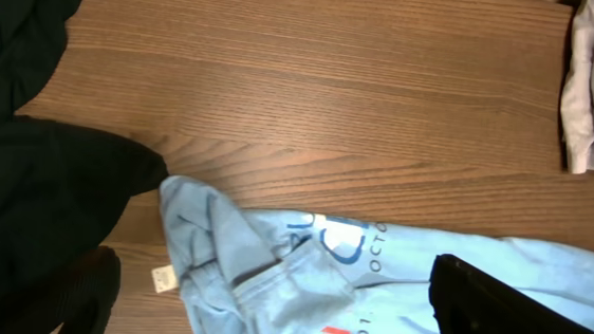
<question>how far left right up down to get on the little white tag near [162, 274]
Roughly is fine.</question>
<answer>left by 0.13 meters, then down by 0.22 meters</answer>
<question>how far left right up down to get on the blue fabric near [283, 271]
Roughly is fine.</question>
<answer>right by 0.01 meters, then down by 0.20 meters</answer>
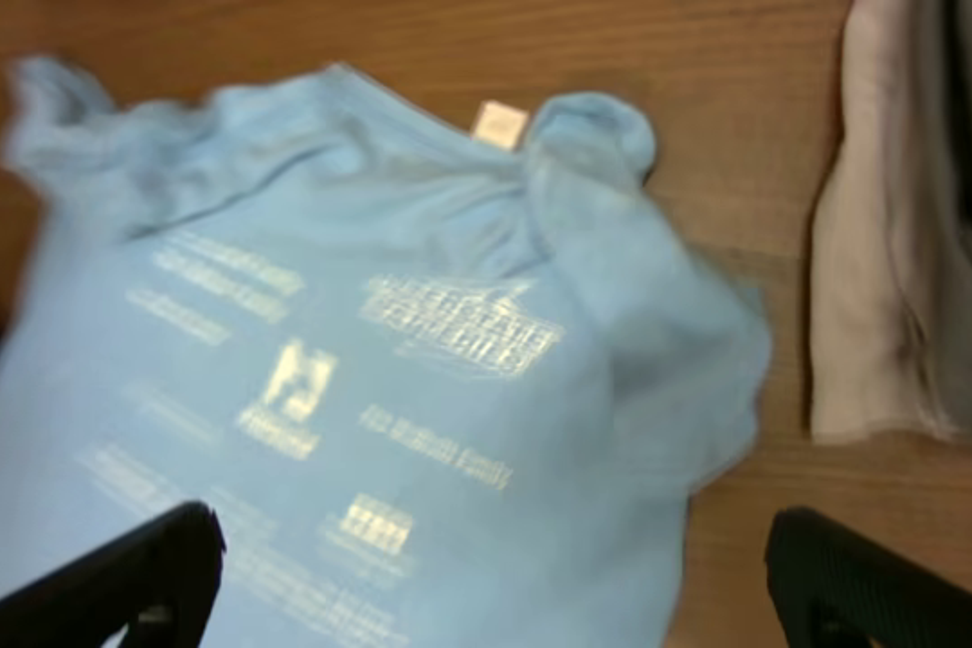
<question>how far left right up down to get on the little white tag near [501, 119]
Roughly is fine.</question>
<answer>right by 0.00 meters, then up by 0.04 meters</answer>
